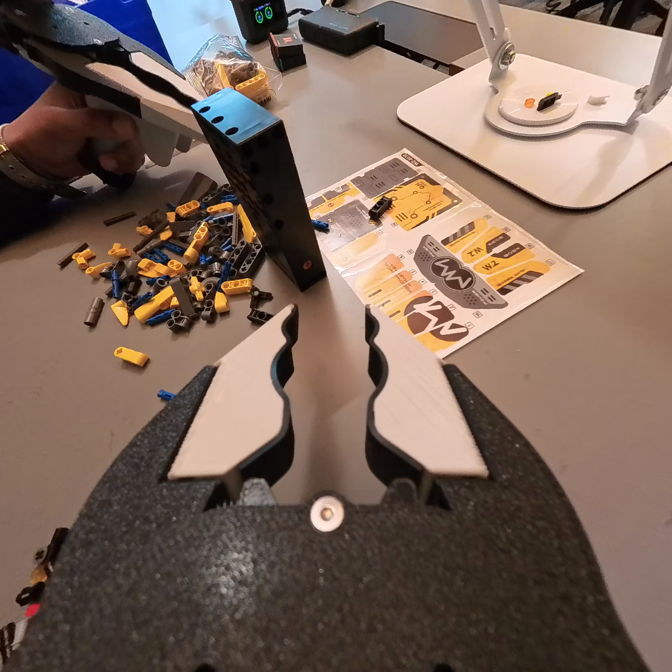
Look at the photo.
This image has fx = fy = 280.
<question>Could you estimate how far the tilted black block near x=269, y=196 is from the camera?</question>
<answer>I'd say 14.4 cm.</answer>
<question>The small screen near x=262, y=14 or the spot at pixel x=411, y=333: which one is nearer the camera?</question>
<answer>The spot at pixel x=411, y=333 is the nearer one.</answer>
<question>depth from camera for the spot at pixel x=619, y=363</question>
<answer>15.3 cm, roughly.</answer>
<question>Which has the lower depth value, the spot at pixel x=309, y=624 or the spot at pixel x=490, y=104?</question>
<answer>The spot at pixel x=309, y=624.</answer>
